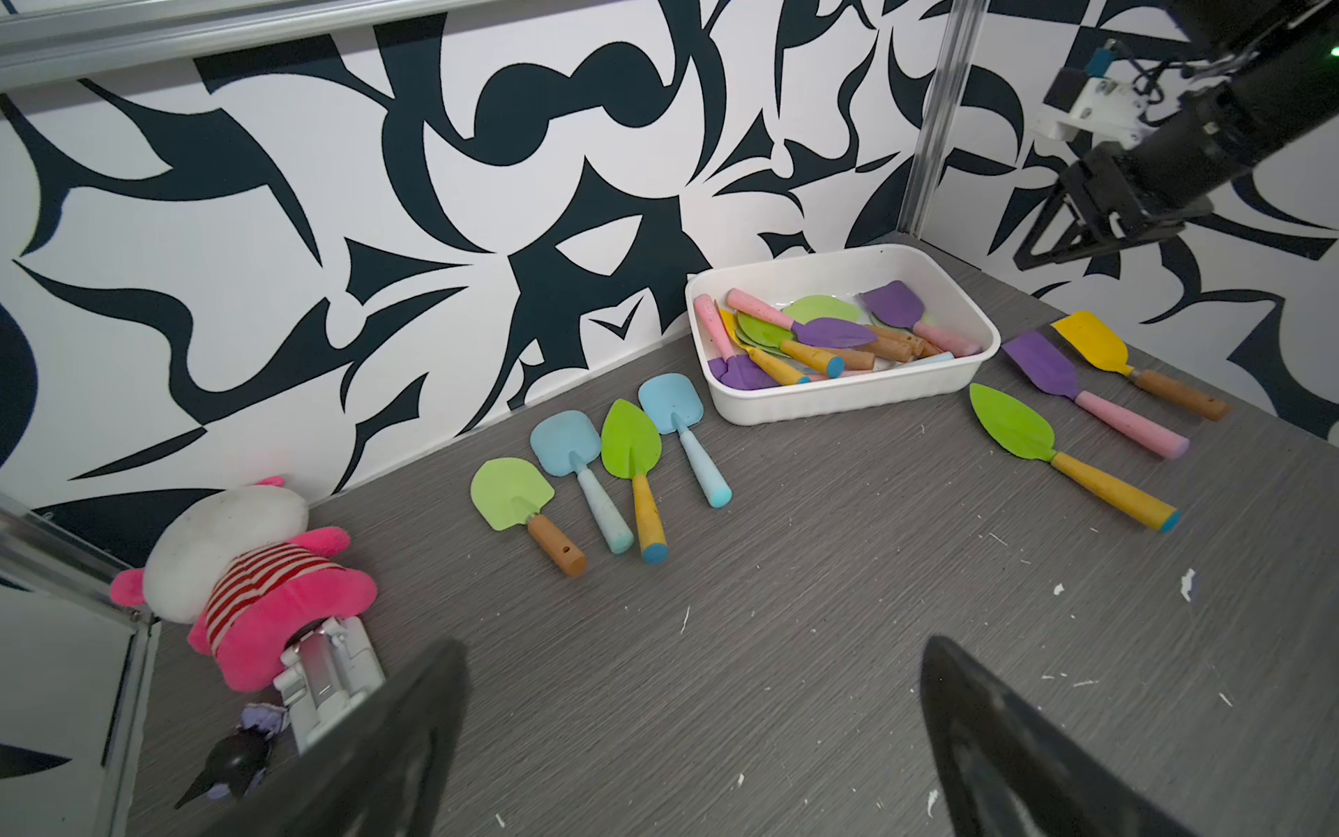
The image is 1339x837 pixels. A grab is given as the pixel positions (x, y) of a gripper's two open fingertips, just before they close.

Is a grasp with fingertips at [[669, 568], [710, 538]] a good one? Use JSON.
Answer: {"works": false, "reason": "finger_hits_object"}

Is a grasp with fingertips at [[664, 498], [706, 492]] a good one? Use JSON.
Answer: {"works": false, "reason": "too_narrow"}

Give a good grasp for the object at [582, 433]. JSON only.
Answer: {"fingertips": [[619, 486], [661, 483]]}

